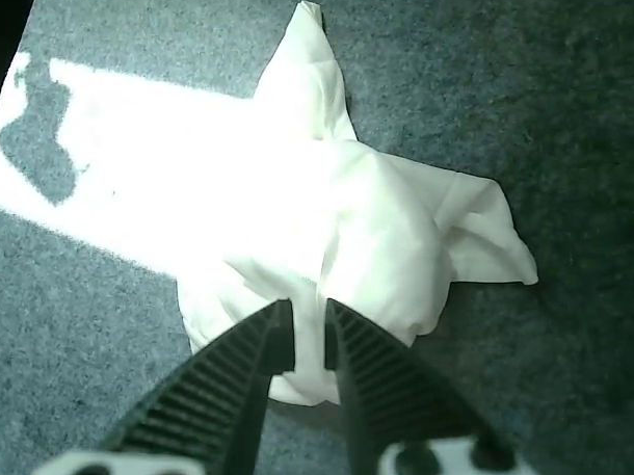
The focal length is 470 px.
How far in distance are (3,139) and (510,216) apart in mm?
374

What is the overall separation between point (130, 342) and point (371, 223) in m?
0.191

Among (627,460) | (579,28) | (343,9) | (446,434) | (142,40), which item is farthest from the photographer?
(142,40)

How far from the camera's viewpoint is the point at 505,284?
10.23 inches

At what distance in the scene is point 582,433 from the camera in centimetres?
24.1

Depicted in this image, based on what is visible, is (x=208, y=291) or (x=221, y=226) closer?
(x=221, y=226)

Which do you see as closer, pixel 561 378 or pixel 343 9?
pixel 561 378

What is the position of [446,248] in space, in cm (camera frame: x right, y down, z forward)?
(6.7, 0.6, 24.2)

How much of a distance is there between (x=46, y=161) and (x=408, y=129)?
0.269 meters

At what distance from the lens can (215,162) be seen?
316 mm

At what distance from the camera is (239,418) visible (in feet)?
0.284

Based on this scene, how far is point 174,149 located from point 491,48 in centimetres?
21.4

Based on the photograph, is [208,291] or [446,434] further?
[208,291]

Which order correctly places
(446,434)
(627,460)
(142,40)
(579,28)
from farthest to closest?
(142,40) > (579,28) > (627,460) > (446,434)

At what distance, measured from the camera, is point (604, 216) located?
25.1cm

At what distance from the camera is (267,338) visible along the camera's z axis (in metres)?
0.115

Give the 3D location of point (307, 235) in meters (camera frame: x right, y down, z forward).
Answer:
(-0.005, -0.001, 0.232)

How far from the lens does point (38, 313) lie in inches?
13.39

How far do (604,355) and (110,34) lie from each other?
387 millimetres

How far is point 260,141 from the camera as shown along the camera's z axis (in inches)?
10.80

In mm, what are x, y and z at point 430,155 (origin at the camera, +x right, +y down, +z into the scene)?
(67, -49, 277)

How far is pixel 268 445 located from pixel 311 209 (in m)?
0.150

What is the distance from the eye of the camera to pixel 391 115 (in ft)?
0.945
